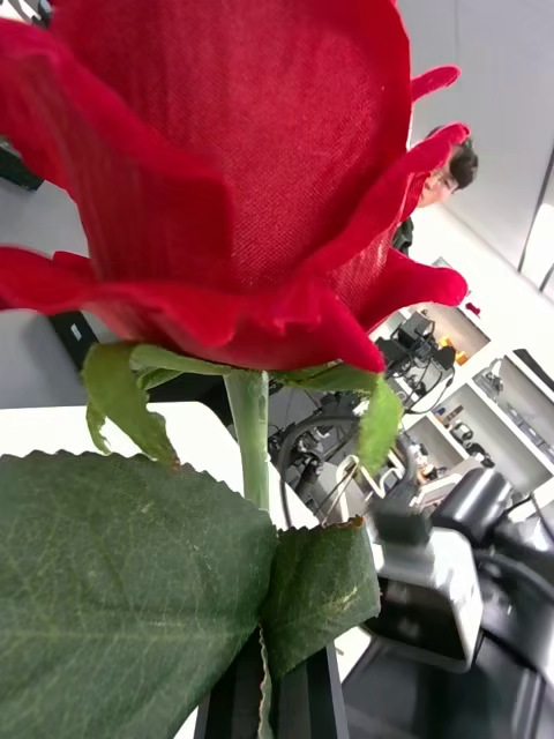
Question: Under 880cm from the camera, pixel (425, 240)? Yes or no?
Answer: yes

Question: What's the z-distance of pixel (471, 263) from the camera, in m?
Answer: It's about 5.285m away.

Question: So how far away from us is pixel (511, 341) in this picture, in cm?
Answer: 502.5cm from the camera.

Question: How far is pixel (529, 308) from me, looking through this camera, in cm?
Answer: Pixel (529, 308) sits about 507.4cm away.

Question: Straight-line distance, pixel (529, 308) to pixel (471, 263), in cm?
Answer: About 82.0cm, straight-line.

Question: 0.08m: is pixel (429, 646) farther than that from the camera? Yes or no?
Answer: yes

